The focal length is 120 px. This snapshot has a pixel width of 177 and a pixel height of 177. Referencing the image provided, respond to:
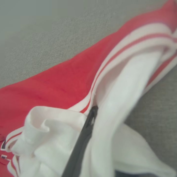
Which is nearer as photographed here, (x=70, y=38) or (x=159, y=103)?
(x=159, y=103)

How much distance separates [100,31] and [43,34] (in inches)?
5.40

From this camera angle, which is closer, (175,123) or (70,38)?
(175,123)

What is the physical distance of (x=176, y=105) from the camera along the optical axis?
0.079 metres

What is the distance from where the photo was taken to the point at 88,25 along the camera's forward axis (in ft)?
0.586

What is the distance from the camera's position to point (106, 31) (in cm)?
15.1

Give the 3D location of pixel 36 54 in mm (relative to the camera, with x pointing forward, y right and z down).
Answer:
(209, -87, -57)

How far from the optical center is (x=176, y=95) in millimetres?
82

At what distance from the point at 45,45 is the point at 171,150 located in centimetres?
21.8

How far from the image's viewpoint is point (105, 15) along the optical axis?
6.72 inches

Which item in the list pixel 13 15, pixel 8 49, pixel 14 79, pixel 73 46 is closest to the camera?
pixel 73 46

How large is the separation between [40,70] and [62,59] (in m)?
0.037

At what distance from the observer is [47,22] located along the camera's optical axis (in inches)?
10.60

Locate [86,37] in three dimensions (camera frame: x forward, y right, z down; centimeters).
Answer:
(16.5, -0.3, -7.0)

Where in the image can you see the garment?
(52, 83)

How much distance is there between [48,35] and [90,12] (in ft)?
0.286

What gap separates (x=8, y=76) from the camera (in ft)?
0.722

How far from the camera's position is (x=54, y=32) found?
21.8 cm
